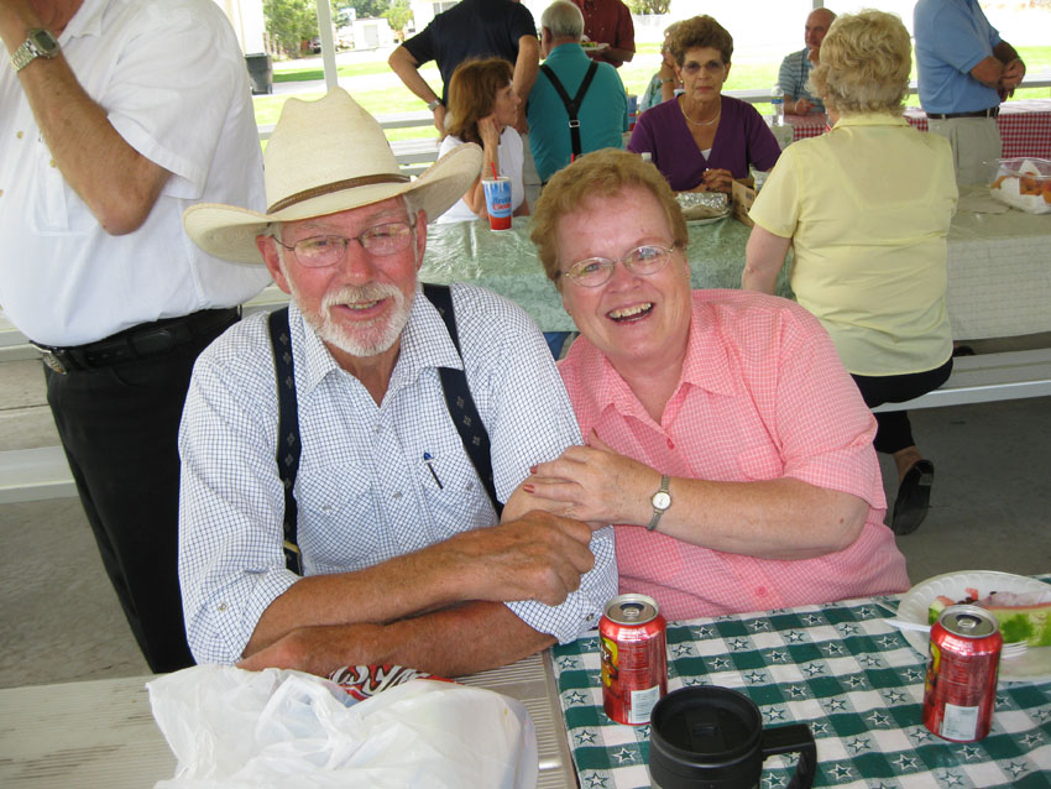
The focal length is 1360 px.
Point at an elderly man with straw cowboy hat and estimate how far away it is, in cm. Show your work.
Position in the image: (372, 435)
Edge pixels: (308, 104), (422, 668)
Size in pixels = √((422 − 308)² + (668 − 104)²) = 575 px
Actual size ≈ 65.9 cm
Distance from the camera = focal length × actual size ÷ size in pixels = 1360 × 65.9 ÷ 575 = 155.9 cm
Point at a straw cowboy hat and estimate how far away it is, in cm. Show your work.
Position in the image: (327, 177)
Edge pixels: (183, 214), (475, 145)
Size in pixels = √((475 − 183)² + (214 − 145)²) = 300 px
Actual size ≈ 34.9 cm
Distance from the camera = focal length × actual size ÷ size in pixels = 1360 × 34.9 ÷ 300 = 158.2 cm
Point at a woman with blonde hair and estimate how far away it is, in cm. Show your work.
Position in the image: (868, 236)
Edge pixels: (842, 17), (902, 533)
Size in pixels = √((902 − 842)² + (533 − 17)²) = 519 px
Actual size ≈ 91.0 cm
Distance from the camera = focal length × actual size ÷ size in pixels = 1360 × 91.0 ÷ 519 = 238.5 cm
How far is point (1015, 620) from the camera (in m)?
1.31
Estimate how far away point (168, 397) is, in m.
1.89
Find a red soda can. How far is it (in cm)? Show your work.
Position in the image: (632, 658)
Edge pixels: (632, 725), (633, 595)
Size in pixels = √((633 − 632)² + (725 − 595)²) = 130 px
Actual size ≈ 11.9 cm
Distance from the camera = focal length × actual size ÷ size in pixels = 1360 × 11.9 ÷ 130 = 124.5 cm
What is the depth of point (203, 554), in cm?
146.4
